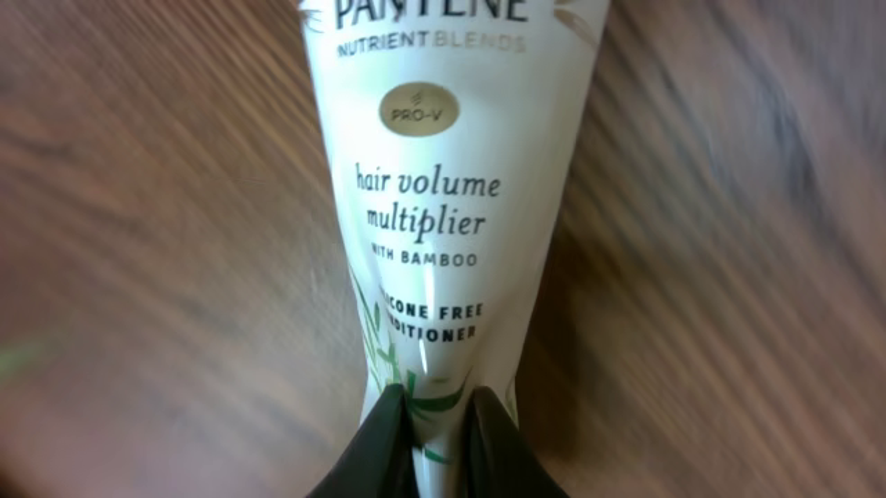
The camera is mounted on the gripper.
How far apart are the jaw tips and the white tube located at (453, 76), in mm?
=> Around 67 mm to the white tube located at (453, 76).
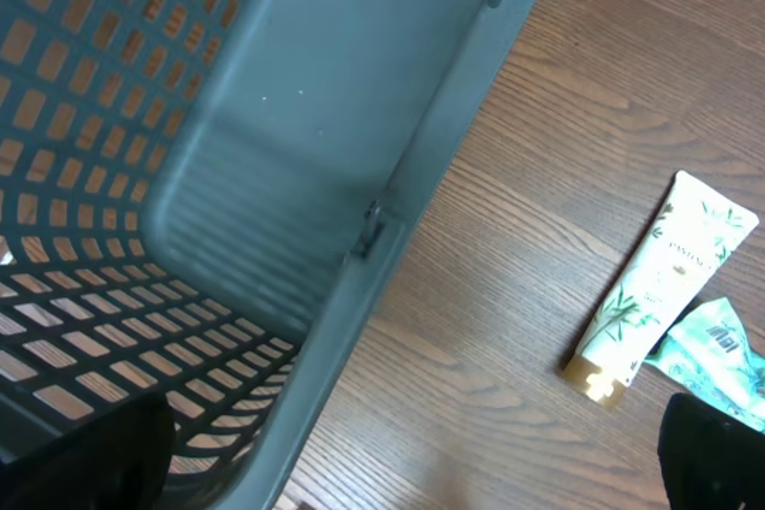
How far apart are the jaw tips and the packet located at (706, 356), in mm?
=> Around 378 mm to the packet located at (706, 356).
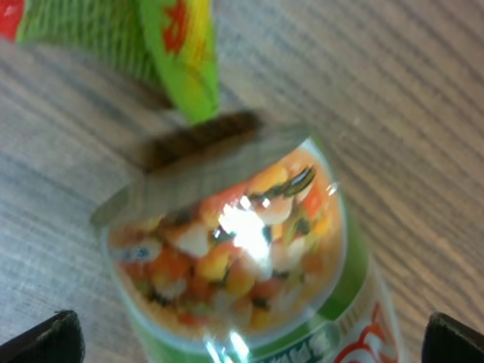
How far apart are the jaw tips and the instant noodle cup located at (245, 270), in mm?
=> Around 16 mm to the instant noodle cup located at (245, 270).
